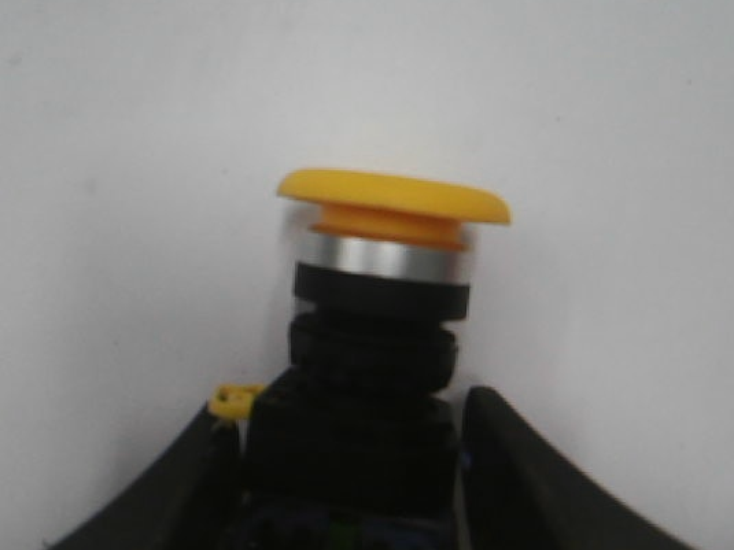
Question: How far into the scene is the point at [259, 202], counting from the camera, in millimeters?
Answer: About 128 millimeters from the camera.

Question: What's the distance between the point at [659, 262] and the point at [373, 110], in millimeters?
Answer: I'd say 63 millimeters.

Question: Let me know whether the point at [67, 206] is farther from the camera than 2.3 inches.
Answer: Yes.

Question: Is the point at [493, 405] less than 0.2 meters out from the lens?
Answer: Yes.

